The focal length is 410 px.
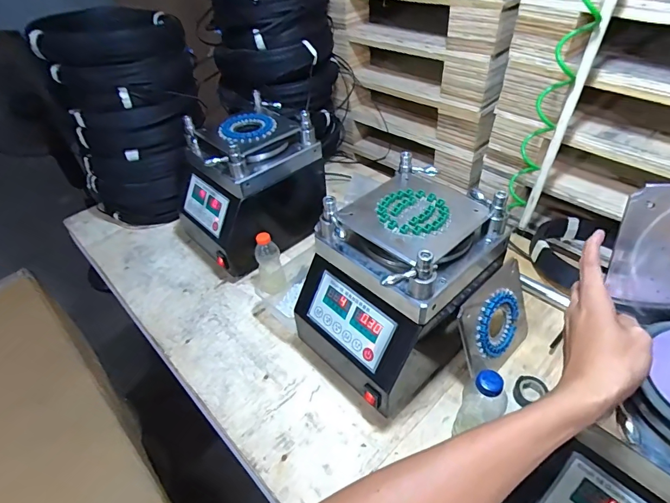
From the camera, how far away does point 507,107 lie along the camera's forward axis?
3.104ft

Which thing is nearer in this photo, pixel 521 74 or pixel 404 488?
pixel 404 488

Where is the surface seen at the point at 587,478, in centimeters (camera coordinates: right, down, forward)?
(26.0, 23.3, 41.6)

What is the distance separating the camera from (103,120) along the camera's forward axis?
2.956 ft

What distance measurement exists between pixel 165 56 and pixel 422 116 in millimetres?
739

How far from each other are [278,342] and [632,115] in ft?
3.134

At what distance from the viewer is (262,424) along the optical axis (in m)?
0.662

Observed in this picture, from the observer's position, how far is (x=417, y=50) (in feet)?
3.428

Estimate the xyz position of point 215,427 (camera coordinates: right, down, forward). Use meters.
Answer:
(-0.197, 0.290, 0.666)

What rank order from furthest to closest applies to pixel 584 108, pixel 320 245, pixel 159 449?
pixel 159 449
pixel 584 108
pixel 320 245

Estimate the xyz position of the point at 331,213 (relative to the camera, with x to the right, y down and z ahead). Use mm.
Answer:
(-5, -57, 605)

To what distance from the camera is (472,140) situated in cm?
106.8

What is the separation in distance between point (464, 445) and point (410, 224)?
32.4 cm

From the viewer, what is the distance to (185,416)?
1220 mm

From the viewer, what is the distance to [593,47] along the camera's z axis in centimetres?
70.9

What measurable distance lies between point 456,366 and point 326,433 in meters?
0.256

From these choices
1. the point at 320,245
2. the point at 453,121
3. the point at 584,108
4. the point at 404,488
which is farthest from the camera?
the point at 453,121

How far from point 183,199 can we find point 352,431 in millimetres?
635

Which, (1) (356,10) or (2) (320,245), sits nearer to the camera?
(2) (320,245)

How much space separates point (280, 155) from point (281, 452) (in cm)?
54.9

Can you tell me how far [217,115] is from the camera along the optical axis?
129.5cm

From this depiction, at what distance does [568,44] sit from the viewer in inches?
31.17

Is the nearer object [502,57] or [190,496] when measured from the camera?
[502,57]
